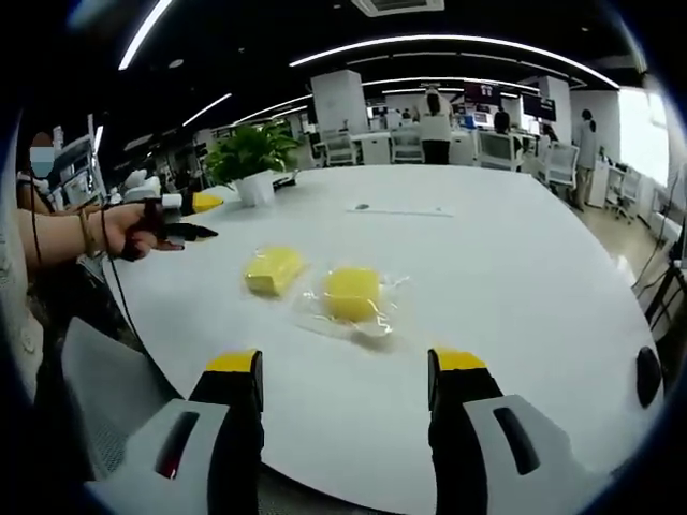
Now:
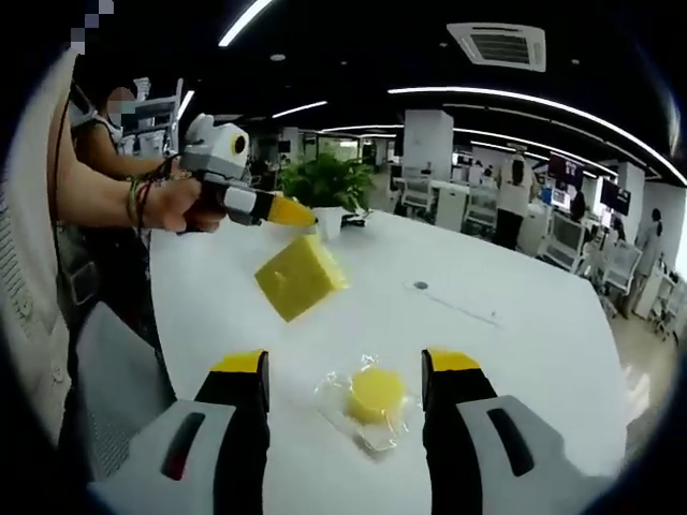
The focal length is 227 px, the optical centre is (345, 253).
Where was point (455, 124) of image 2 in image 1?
[363, 79]
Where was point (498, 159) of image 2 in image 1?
[413, 101]
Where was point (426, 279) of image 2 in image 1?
[366, 201]
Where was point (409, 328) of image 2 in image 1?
[363, 237]
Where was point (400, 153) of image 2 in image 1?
[315, 121]
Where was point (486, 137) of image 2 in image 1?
[397, 84]
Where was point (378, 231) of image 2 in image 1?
[310, 183]
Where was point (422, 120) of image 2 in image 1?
[329, 84]
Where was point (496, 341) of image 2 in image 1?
[450, 226]
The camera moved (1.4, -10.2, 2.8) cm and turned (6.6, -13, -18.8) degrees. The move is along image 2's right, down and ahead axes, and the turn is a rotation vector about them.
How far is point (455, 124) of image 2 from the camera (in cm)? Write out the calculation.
Same point in image 1: (363, 79)
Lens distortion: too large to triangulate
Depth by eye ≈ 509.2 cm
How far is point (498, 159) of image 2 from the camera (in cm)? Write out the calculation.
Same point in image 1: (413, 101)
Lens distortion: too large to triangulate
Depth by eye ≈ 494.8 cm
